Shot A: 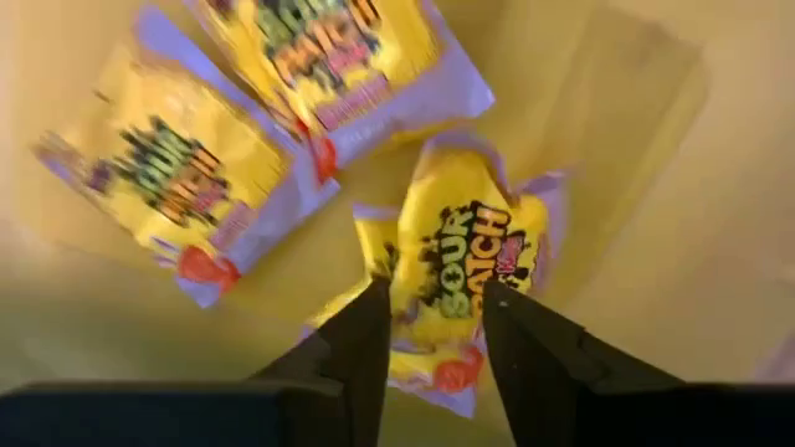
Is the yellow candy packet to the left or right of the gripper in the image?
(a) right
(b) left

b

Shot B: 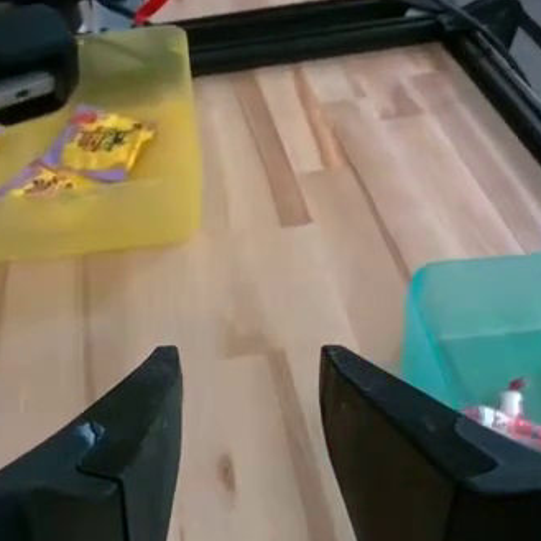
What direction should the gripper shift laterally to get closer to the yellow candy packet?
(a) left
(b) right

a

